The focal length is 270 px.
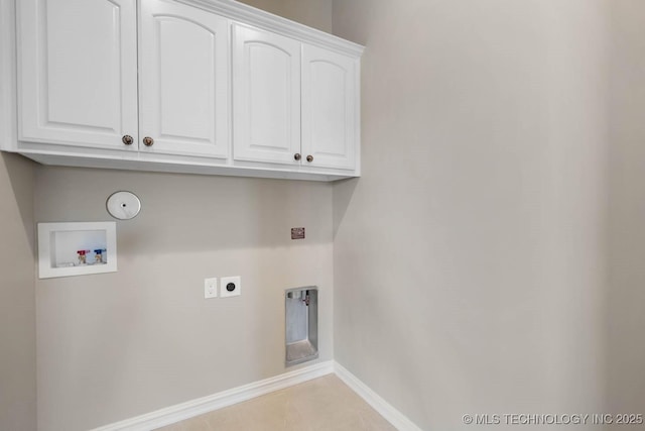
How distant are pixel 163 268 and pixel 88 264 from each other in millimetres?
344

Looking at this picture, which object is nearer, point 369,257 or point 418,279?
point 418,279

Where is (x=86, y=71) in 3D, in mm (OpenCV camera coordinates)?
(-960, -585, 1089)

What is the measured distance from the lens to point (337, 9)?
2.04 metres

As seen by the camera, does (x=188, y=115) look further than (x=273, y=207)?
No

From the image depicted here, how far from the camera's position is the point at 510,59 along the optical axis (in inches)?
40.0

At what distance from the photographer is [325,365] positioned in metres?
2.07

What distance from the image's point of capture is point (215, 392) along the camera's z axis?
171 centimetres

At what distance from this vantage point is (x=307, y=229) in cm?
202

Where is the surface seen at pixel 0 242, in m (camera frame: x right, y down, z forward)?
(-1.24, 0.10, 1.03)

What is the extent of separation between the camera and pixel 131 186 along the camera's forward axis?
1482 millimetres

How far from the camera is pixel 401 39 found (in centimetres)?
149

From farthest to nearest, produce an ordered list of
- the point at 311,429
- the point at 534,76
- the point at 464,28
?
the point at 311,429 > the point at 464,28 > the point at 534,76

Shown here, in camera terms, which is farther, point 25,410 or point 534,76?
point 25,410

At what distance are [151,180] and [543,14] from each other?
190 cm

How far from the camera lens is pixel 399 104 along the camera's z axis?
1.51m

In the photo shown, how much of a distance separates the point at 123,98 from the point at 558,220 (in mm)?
1748

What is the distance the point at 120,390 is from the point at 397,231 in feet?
5.79

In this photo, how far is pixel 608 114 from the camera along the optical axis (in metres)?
0.81

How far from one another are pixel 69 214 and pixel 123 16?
0.96m

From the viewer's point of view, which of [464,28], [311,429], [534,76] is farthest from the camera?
[311,429]

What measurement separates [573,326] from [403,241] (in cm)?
76

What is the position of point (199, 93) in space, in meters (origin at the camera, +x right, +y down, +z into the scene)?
(-0.60, -0.59, 1.30)
